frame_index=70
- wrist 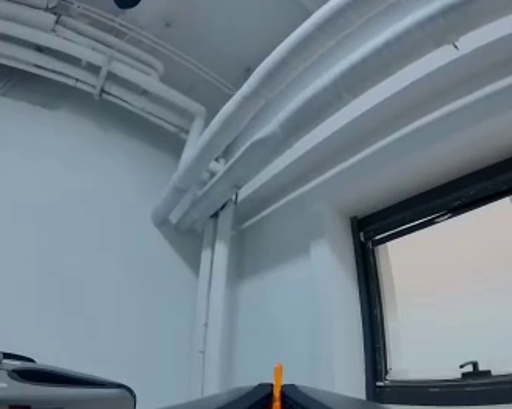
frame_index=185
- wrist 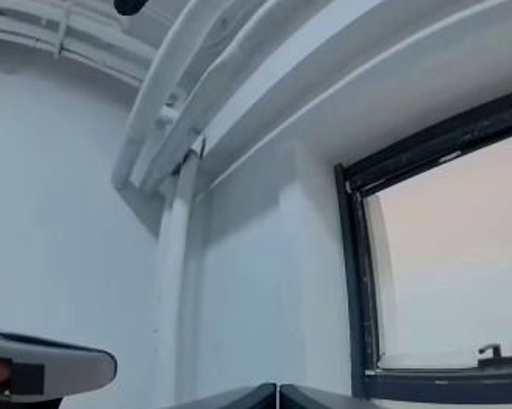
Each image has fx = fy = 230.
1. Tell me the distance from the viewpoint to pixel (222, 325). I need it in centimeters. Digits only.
90.8
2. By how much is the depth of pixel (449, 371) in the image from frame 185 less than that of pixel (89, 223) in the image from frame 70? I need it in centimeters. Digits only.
96.3
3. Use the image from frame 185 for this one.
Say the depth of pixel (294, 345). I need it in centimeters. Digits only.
55.9
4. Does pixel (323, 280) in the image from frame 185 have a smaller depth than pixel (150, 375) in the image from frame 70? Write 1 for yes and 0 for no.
1
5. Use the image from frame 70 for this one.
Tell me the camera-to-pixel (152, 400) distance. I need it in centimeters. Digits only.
104.1
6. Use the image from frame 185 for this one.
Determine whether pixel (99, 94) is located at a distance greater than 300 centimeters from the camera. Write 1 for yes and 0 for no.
0
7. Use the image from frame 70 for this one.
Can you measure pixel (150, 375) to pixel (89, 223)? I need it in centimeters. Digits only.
101.1
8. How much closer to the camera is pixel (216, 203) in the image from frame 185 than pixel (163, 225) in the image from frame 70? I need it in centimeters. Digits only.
36.9
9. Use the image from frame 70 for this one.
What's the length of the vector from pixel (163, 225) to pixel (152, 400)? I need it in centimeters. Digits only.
117.0
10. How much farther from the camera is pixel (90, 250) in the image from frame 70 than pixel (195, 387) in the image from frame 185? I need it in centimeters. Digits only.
38.2
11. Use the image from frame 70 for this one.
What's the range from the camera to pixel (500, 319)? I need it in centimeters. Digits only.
51.3
